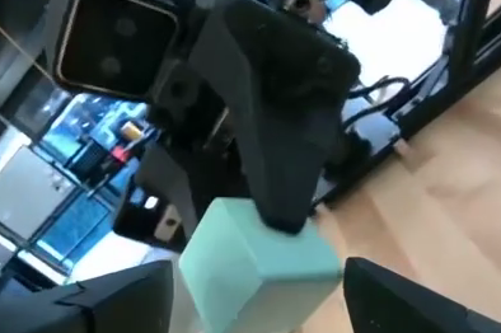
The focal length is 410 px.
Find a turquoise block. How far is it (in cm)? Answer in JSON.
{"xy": [252, 272], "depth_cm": 9.8}
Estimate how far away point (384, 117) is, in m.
0.464
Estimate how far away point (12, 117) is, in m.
4.242
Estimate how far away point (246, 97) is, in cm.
13.1
